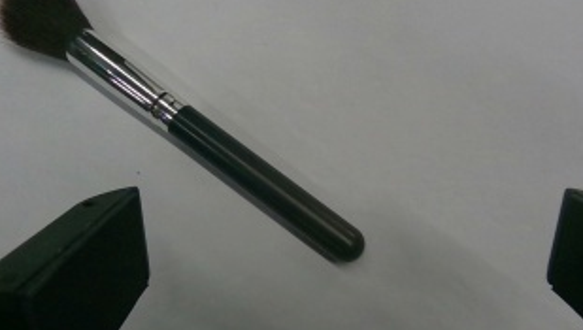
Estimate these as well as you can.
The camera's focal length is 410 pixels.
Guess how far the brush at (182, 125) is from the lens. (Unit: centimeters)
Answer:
Estimated at 13.7 cm.
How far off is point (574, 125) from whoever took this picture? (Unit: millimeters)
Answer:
Around 139 mm.
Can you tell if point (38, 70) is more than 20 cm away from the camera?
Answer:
no
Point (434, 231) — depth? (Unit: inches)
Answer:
It's about 5.3 in away.
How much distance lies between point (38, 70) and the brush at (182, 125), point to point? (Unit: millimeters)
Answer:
Straight line: 64 mm.
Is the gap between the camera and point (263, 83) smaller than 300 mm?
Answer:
yes
